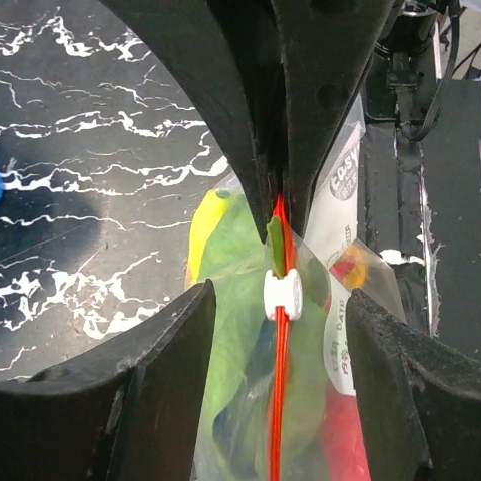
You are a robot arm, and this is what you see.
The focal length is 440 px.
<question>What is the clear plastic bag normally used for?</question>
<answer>Holding and storing things</answer>
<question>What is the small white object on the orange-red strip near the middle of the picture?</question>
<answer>A zipper slider</answer>
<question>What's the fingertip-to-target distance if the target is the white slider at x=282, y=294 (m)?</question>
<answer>0.014m.</answer>
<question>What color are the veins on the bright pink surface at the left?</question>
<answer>The surface at the left is dark grey or black rather than pink, and its veins are white.</answer>
